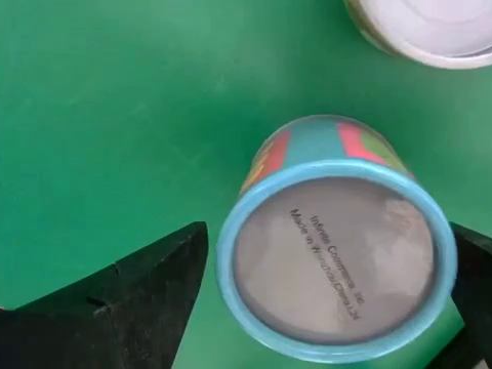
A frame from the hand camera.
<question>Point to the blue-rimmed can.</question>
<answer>column 337, row 255</answer>
